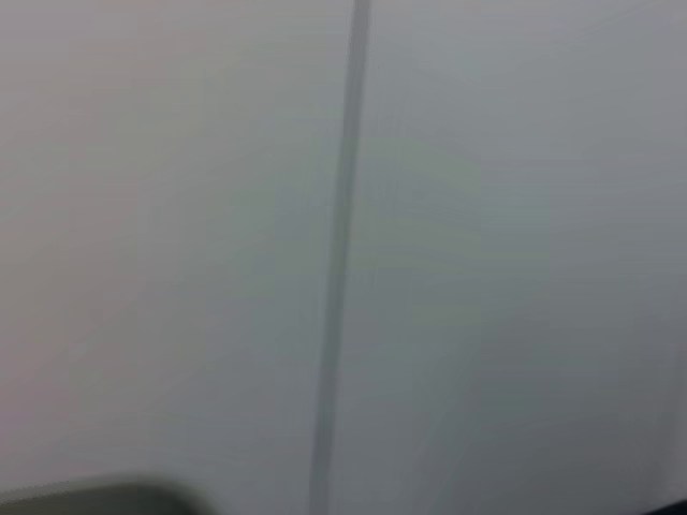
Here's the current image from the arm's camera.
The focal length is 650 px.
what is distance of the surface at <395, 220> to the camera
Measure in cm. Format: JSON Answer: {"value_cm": 46.8}
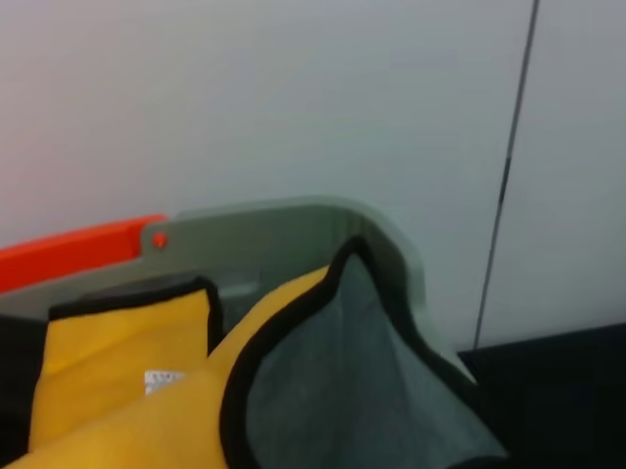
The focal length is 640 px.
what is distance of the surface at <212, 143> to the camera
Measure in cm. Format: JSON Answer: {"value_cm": 40.2}
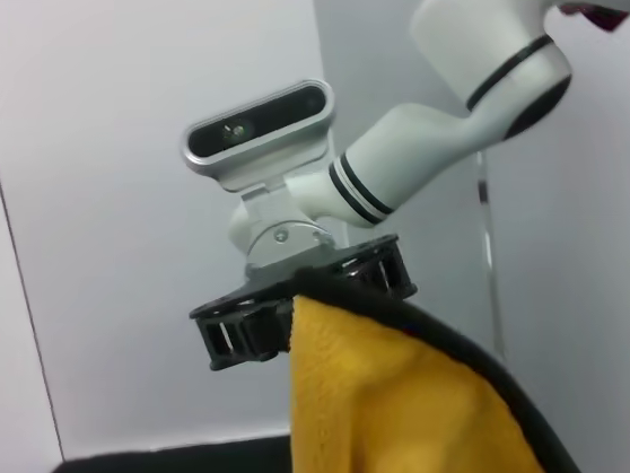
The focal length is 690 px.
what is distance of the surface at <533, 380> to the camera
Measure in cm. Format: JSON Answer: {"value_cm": 136.2}
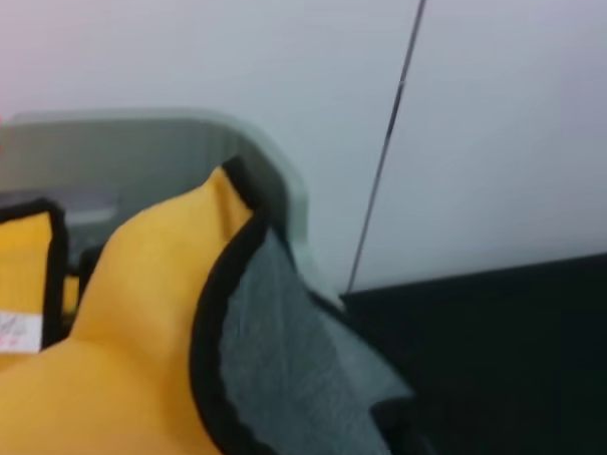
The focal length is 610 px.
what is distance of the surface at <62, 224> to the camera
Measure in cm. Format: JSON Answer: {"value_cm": 31.6}
